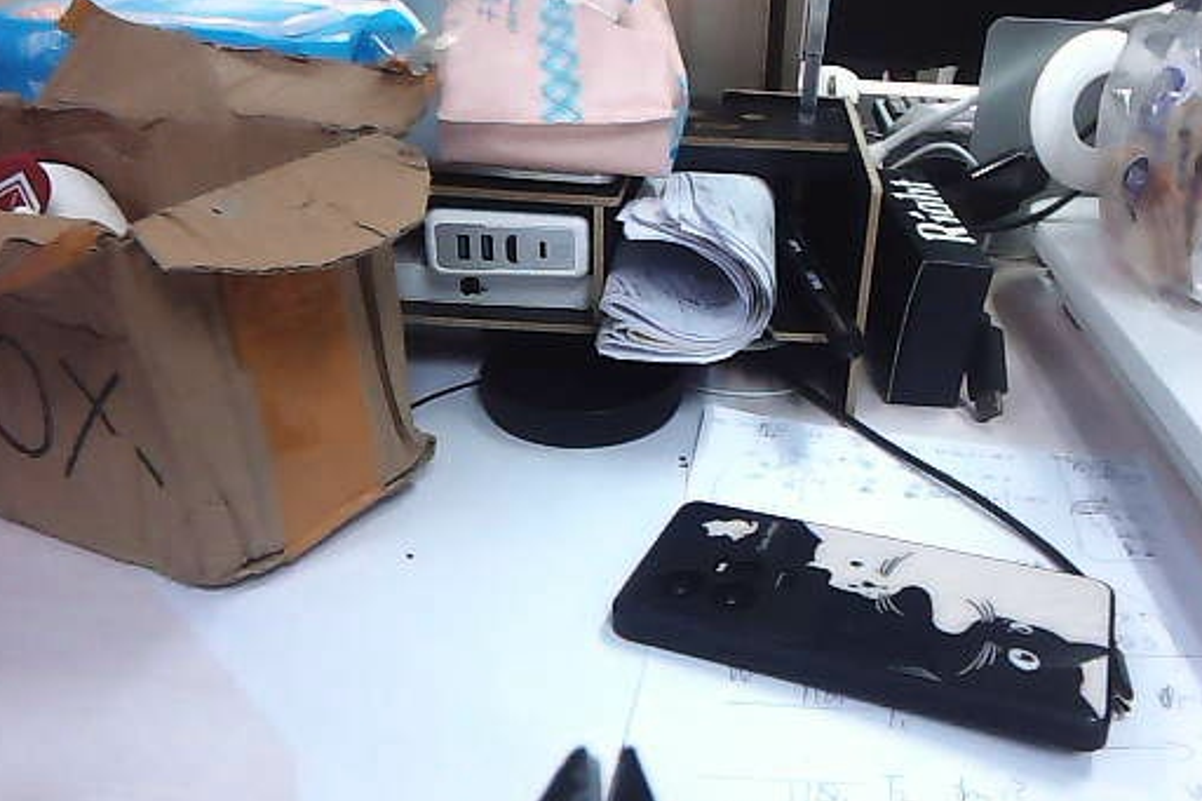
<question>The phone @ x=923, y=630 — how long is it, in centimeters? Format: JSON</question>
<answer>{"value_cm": 16}</answer>
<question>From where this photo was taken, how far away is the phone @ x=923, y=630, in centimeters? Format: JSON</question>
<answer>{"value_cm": 36}</answer>
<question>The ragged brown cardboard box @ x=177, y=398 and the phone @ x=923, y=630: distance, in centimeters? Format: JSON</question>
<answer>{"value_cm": 26}</answer>
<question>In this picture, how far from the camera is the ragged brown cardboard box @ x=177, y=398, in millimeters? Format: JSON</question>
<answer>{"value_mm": 348}</answer>
